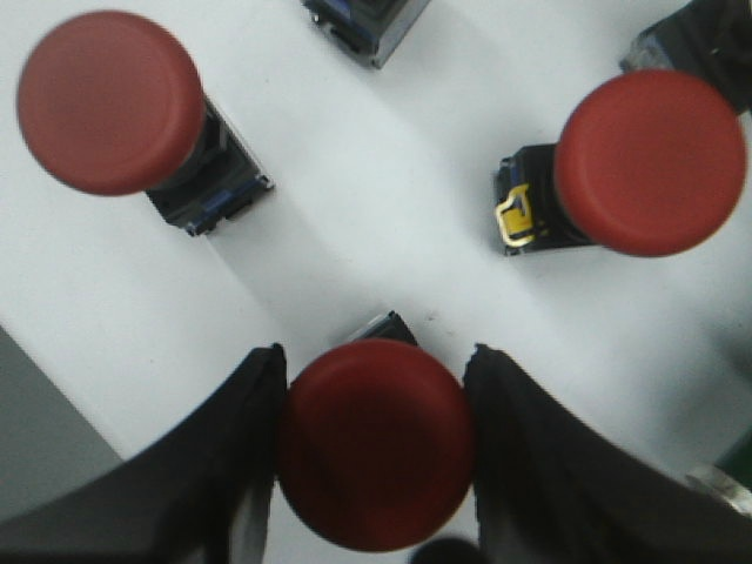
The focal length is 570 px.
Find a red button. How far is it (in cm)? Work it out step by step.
Position in the image: (111, 94)
Edge pixels: (18, 103), (202, 103)
Apparent span = 202 − 18 = 184 px
Physical span ≈ 3.7 cm
Distance = focal length × physical span / apparent span = 570 × 3.7 / 184 = 11.5 cm
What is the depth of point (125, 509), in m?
0.065
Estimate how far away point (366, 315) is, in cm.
19.2
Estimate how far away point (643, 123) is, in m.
0.117
